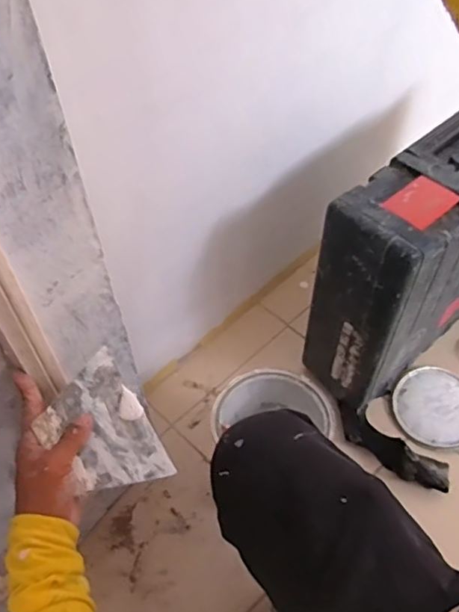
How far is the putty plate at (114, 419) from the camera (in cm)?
56.2
